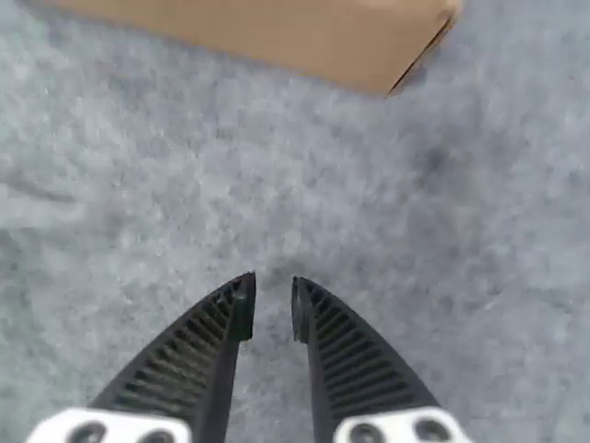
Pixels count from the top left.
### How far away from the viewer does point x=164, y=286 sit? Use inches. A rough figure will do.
6

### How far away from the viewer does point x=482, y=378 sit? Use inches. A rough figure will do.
6

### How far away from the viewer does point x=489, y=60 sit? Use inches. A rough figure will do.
8

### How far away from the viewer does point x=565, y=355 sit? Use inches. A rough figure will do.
7

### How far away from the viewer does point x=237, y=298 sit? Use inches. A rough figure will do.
5

